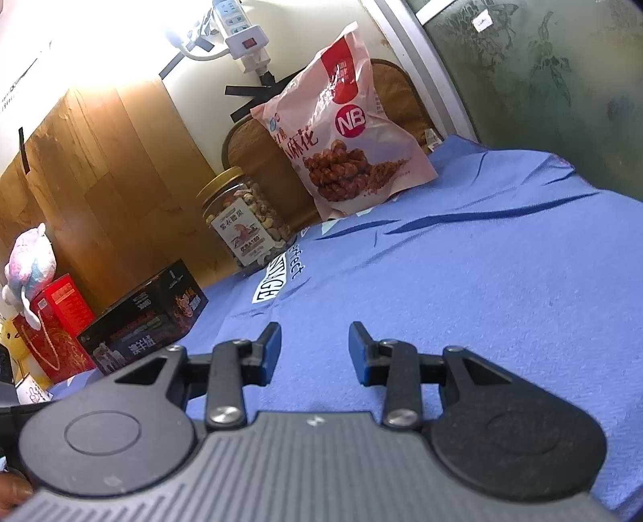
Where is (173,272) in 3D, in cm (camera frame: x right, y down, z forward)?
(-20.3, 2.1, 40.6)

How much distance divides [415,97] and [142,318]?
58.8 cm

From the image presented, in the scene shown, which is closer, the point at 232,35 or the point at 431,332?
the point at 431,332

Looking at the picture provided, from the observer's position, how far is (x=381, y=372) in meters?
0.09

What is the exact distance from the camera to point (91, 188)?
0.47 metres

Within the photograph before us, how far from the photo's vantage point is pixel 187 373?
8.2cm

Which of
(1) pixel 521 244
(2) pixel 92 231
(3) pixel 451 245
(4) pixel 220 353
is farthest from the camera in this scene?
(2) pixel 92 231

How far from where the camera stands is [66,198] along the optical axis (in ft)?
1.55

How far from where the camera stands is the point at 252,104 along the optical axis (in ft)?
1.56

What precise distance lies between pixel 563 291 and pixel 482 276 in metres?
0.06

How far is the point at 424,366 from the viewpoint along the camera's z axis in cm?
8.5

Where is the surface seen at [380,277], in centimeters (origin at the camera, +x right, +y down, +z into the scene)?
(5.4, 1.6, 23.3)

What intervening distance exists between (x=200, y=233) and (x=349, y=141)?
12.94 inches

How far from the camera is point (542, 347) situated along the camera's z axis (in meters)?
0.10

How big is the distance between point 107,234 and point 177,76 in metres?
0.34

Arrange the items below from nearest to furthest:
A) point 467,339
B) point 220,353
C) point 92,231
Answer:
1. point 220,353
2. point 467,339
3. point 92,231

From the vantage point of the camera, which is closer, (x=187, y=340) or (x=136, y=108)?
(x=187, y=340)

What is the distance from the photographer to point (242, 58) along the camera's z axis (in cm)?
41.2

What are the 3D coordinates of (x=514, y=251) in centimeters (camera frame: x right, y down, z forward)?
(13.6, -0.4, 17.0)

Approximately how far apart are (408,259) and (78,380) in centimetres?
61.9

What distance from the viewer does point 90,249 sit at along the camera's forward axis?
20.35 inches

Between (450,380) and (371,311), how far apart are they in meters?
0.13
